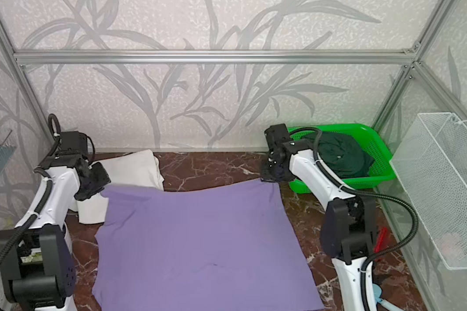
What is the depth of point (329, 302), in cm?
87.0
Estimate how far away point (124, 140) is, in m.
1.272
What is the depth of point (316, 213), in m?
1.065
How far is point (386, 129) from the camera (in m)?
1.156
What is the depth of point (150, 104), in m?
1.131
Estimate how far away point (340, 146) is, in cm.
117.2
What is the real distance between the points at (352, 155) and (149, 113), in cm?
74.5
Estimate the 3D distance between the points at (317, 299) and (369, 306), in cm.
25.5
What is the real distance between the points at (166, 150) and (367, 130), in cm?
75.3
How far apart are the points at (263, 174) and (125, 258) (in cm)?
48.2
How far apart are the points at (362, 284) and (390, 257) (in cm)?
41.0
